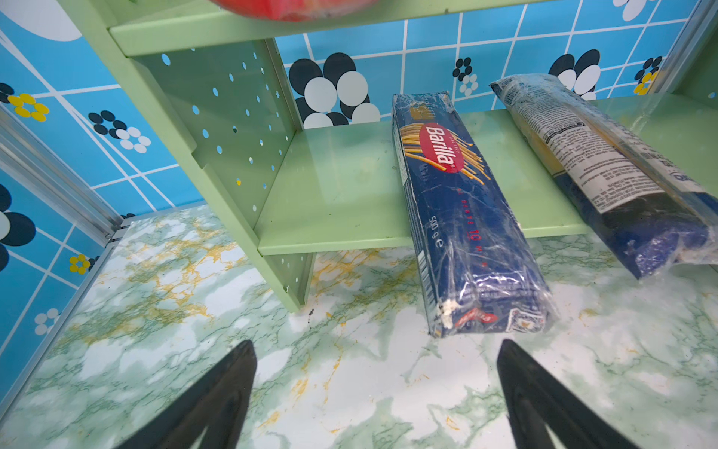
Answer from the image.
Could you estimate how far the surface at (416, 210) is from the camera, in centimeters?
18.3 cm
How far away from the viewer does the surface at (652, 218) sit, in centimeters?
16.0 cm
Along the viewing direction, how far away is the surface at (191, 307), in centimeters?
32.8 cm
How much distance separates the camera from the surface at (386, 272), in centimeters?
33.5 cm
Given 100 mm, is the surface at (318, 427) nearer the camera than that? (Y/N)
N
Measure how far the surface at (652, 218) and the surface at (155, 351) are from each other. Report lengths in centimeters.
47.6 cm
